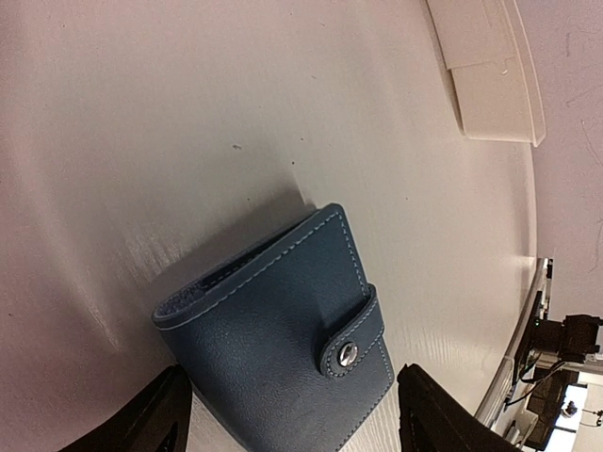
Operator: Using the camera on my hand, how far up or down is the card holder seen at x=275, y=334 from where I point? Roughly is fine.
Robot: Approximately 16 mm up.
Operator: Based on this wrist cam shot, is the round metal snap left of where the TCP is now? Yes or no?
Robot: No.
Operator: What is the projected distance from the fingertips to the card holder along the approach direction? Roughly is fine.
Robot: 9 mm along the approach axis.
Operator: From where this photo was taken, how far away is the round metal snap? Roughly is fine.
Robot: The depth is 112 mm.
